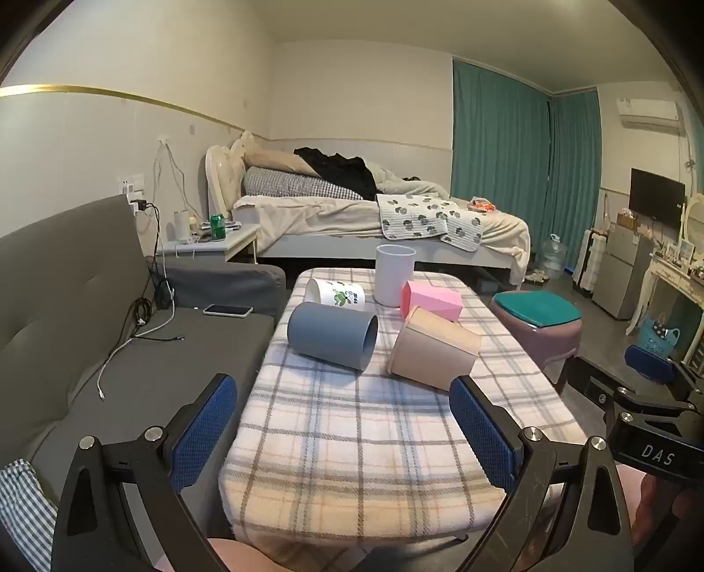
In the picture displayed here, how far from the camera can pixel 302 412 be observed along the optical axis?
264 millimetres

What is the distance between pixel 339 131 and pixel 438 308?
9.286ft

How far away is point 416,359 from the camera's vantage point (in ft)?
0.900

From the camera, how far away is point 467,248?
5.004 ft

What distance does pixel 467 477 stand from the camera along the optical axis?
0.186 meters

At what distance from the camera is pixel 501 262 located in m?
1.574

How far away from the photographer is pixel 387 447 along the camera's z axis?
22.6 cm

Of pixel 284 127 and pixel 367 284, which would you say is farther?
pixel 284 127

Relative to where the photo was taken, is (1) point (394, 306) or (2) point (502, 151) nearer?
(1) point (394, 306)

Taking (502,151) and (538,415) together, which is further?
(502,151)

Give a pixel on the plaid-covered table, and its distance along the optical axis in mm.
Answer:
(352,440), 233 mm

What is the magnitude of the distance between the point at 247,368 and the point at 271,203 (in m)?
1.189

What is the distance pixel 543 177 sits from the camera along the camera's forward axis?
2.638 m

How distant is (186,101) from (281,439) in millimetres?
1634

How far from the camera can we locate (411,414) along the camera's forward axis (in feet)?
0.867

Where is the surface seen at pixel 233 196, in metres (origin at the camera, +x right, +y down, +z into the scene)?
(-0.688, -0.668, 1.532)

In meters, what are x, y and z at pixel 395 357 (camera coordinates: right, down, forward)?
(0.057, 0.061, 0.284)

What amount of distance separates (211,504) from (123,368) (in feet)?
1.522
